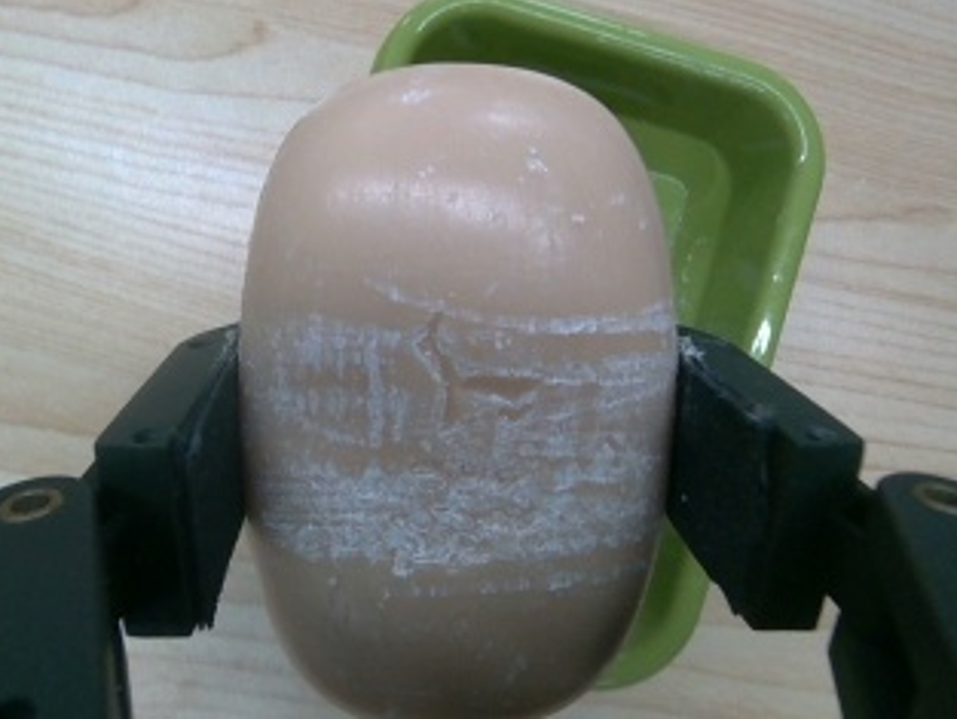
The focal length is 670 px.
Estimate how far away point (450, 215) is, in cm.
6.4
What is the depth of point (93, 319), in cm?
16.5
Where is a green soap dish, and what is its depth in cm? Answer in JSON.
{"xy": [744, 154], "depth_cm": 14.1}
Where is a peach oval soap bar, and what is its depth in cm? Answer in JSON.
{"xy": [454, 365], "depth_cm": 6.5}
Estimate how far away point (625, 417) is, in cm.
7.0
